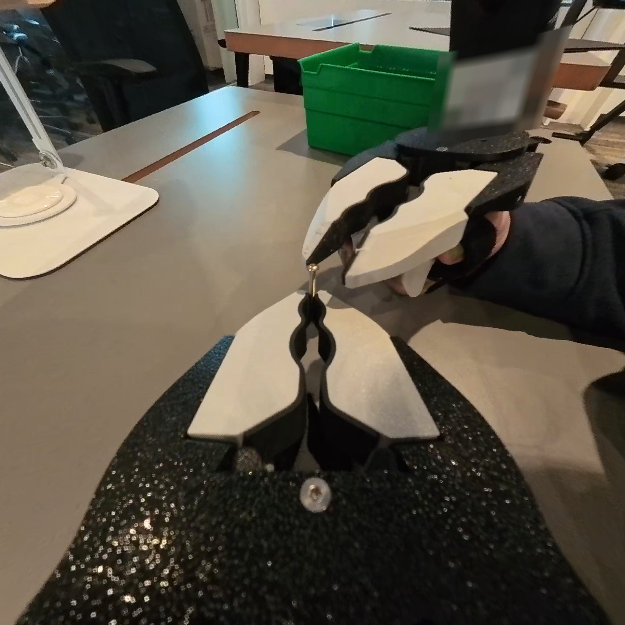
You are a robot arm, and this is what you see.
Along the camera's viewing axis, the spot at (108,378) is 17 cm out.
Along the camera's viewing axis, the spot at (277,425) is 7 cm out.
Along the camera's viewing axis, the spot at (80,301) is 21 cm out.
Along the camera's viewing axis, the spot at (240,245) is 26 cm out.
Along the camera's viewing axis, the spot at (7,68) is 26 cm out.
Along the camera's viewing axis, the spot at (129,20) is 82 cm out.
